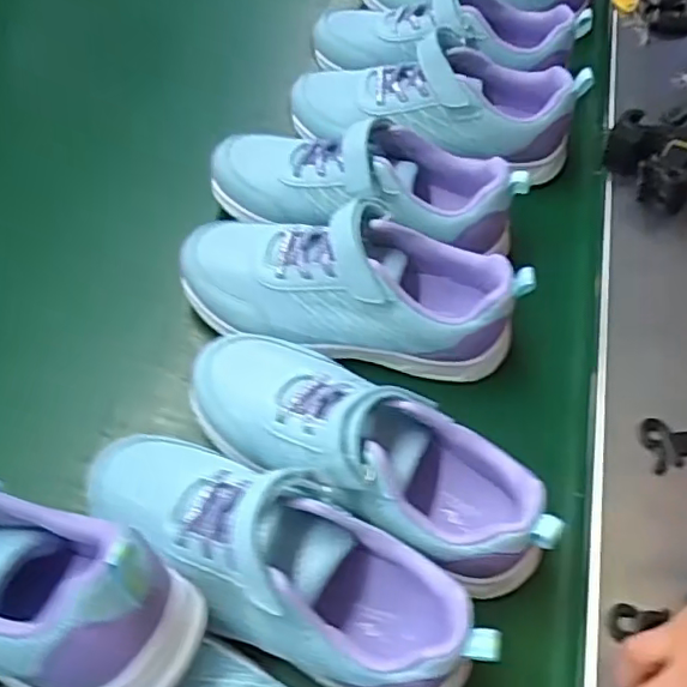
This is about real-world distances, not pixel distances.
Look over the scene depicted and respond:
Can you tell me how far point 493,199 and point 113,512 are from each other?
0.320 m

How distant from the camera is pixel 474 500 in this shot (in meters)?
0.415

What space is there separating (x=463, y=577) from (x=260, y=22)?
2.381ft

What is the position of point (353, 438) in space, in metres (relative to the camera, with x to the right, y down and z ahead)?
(0.005, 0.050, 0.358)

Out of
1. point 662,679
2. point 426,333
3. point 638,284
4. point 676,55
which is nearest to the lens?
point 662,679

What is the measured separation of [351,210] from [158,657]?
281mm

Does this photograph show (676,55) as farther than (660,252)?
Yes

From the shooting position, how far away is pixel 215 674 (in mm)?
342

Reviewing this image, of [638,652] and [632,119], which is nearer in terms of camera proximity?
[638,652]

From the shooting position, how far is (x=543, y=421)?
1.575 ft

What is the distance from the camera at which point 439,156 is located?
1.687 ft

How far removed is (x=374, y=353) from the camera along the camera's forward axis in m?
0.469

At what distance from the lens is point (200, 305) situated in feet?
1.586

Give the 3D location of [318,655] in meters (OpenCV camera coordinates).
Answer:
(-0.012, 0.154, 0.334)

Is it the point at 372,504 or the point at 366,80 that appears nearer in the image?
the point at 372,504

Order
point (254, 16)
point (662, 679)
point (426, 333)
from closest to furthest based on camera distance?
point (662, 679), point (426, 333), point (254, 16)

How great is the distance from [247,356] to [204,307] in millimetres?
71

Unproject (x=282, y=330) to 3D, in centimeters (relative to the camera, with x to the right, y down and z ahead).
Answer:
(-4.3, -0.9, 47.0)

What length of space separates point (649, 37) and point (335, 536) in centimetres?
59.5

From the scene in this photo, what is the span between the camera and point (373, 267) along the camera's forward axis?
0.427m

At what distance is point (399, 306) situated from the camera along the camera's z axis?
1.429ft

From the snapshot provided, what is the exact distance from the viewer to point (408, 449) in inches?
15.41

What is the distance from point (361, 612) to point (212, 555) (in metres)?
0.092
